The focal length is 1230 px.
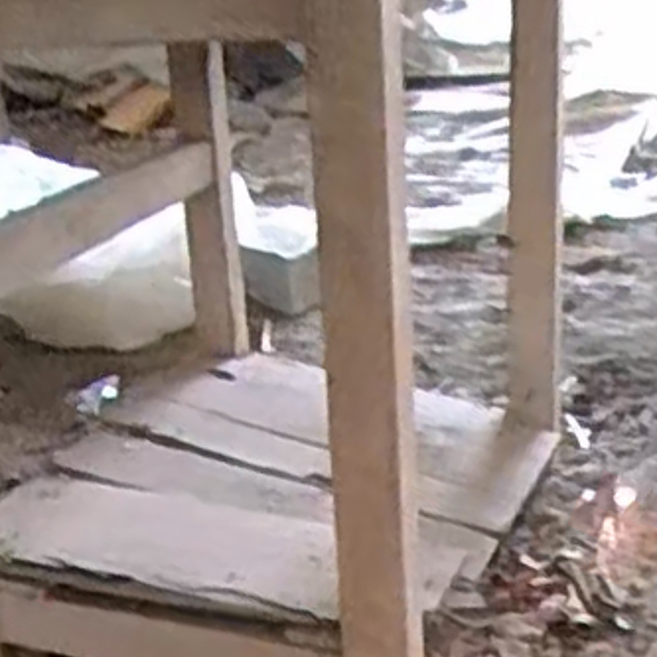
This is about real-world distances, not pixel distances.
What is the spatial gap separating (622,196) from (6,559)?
1.81 m

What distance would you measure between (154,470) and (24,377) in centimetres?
59.5

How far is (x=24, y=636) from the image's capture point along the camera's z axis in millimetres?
1103

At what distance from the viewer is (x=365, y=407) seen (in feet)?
2.82

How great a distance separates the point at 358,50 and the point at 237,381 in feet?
2.29

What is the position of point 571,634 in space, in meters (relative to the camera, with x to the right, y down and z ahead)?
(0.227, 0.286, 1.140)

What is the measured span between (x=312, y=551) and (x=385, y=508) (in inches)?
8.02

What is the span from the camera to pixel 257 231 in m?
2.13

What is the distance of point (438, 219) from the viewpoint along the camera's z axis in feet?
7.84

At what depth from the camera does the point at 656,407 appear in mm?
1586

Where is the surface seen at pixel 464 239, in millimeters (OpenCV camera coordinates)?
(259, -167, 2368)

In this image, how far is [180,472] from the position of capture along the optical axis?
4.250 ft

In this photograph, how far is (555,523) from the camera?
4.373 feet

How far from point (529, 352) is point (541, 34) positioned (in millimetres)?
344

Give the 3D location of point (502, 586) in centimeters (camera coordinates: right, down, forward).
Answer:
(17.3, 25.8, 121.7)

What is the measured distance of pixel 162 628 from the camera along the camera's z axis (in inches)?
42.43

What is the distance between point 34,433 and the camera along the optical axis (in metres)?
1.68

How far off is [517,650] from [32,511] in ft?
1.55
